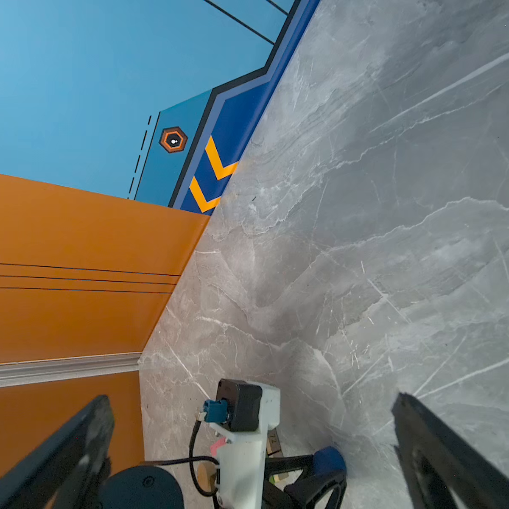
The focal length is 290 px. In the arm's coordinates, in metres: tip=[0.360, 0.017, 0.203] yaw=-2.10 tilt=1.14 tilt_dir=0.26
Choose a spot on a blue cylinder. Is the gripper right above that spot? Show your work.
Blue cylinder: at (328, 458)
Spot straight below the gripper: (479, 360)
Gap right in the image ≈ -0.134 m
Gap up in the image ≈ -0.097 m
Image right, in the arm's axes = (cos(yaw), sin(yaw)) = (cos(-2.10), sin(-2.10)) = (-0.505, -0.863)
Image up, in the arm's axes = (-sin(yaw), cos(yaw)) = (0.863, -0.505)
Move = gap right × image right + gap up × image up = -0.134 × (-0.505, -0.863) + (-0.097) × (0.863, -0.505) = (-0.016, 0.165) m
New position = tip + move = (0.360, 0.017) + (-0.016, 0.165) = (0.344, 0.182) m
Length of the move = √((-0.016)² + 0.165²) = 0.166 m
Lined up (within 0.02 m)? 0.166 ≥ 0.02, so no
